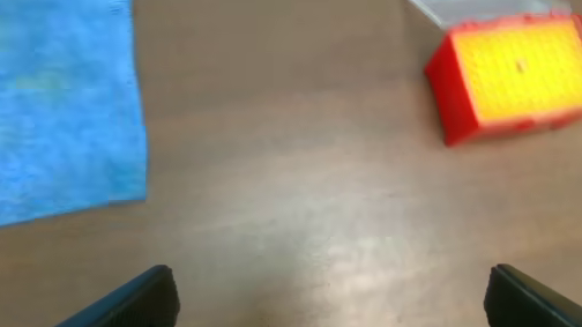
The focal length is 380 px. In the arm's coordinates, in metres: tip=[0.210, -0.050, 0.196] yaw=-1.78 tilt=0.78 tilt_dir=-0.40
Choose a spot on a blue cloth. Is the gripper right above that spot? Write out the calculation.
Blue cloth: at (54, 155)
Where the gripper would land: (290, 272)
Gap right in the image ≈ -0.189 m
Gap up in the image ≈ 0.082 m
Image right, in the arm's axes = (cos(yaw), sin(yaw)) = (cos(-1.78), sin(-1.78)) = (-0.208, -0.978)
Image up, in the arm's axes = (-sin(yaw), cos(yaw)) = (0.978, -0.208)
Move = gap right × image right + gap up × image up = -0.189 × (-0.208, -0.978) + 0.082 × (0.978, -0.208) = (0.120, 0.168) m
New position = tip + move = (0.210, -0.050) + (0.120, 0.168) = (0.330, 0.118) m
Distance to move = √(0.120² + 0.168²) = 0.206 m
Lined up (within 0.02 m)? 0.206 ≥ 0.02, so no
